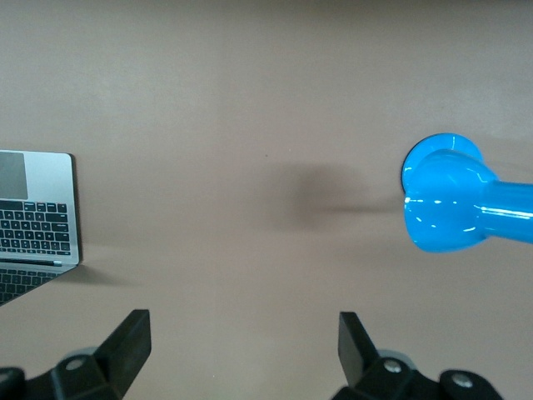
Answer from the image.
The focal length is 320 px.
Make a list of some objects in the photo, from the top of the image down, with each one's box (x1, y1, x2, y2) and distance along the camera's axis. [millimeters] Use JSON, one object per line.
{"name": "blue glossy vase", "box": [401, 133, 533, 252], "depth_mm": 326}
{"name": "silver laptop", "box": [0, 150, 81, 305], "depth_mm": 600}

